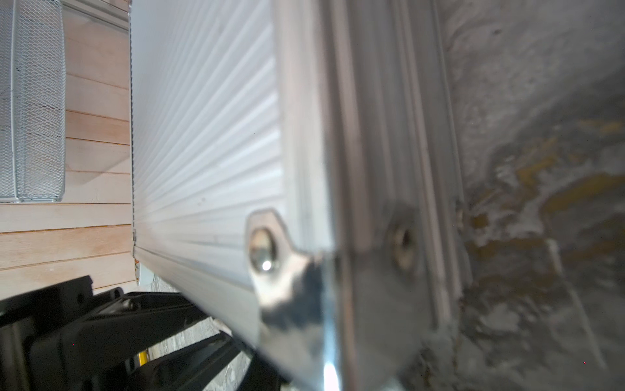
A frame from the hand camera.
the point at column 469, row 375 distance to camera (m): 0.066
viewer distance to the point at column 480, row 225 (m): 0.064
measured depth of the point at column 502, row 196 (m): 0.060
